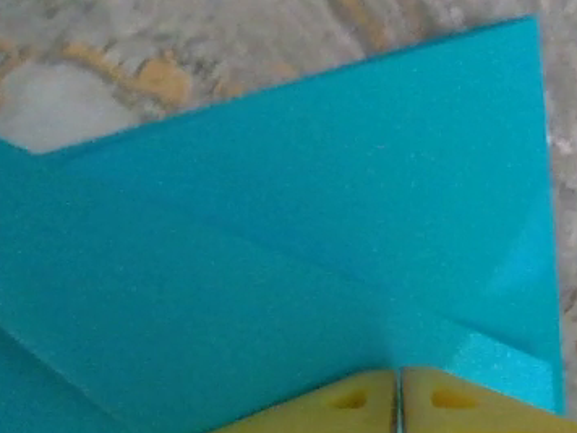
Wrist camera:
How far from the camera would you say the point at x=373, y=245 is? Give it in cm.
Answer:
8.9 centimeters.
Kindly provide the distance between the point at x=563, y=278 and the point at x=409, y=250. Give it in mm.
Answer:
45 millimeters.
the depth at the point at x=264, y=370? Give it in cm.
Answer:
8.3 centimeters.
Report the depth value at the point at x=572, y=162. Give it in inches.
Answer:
4.5 inches.
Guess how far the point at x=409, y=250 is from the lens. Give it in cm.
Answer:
9.2 centimeters.
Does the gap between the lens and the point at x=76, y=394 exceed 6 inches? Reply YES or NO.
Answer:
NO.
